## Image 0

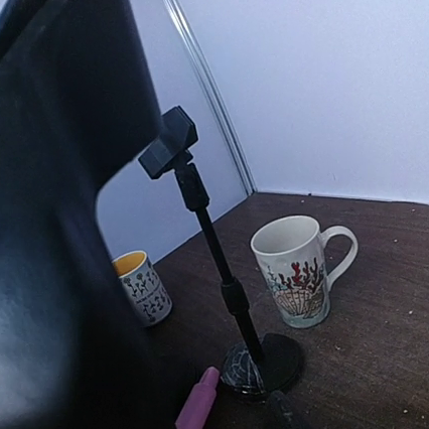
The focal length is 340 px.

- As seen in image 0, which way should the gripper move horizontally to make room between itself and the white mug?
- left
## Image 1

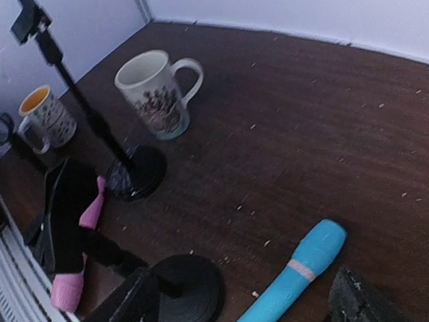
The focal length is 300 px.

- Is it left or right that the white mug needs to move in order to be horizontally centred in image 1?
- right
